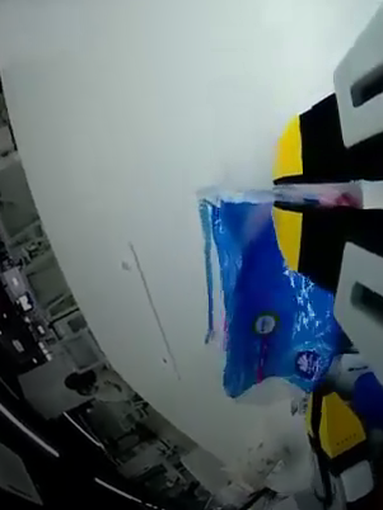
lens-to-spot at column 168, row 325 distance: 37.2 centimeters
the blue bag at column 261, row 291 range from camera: 15.9 centimeters
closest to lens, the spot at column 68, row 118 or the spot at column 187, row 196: the spot at column 187, row 196
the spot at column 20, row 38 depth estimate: 31.2 centimeters
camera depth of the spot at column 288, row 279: 15.3 centimeters
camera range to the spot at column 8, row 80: 48.2 centimeters
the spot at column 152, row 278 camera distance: 33.4 centimeters
